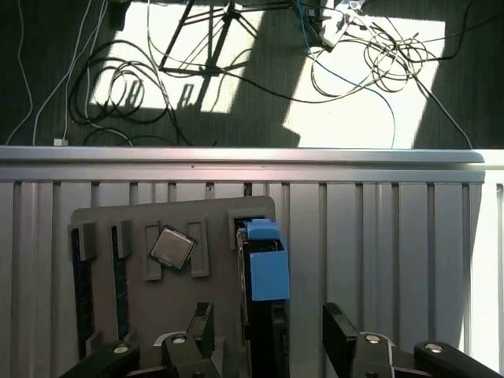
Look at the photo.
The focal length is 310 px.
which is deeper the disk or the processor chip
The processor chip

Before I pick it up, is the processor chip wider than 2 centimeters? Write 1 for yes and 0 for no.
1

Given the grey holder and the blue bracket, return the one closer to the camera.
The blue bracket

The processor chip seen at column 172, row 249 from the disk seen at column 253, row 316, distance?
15.6 centimeters

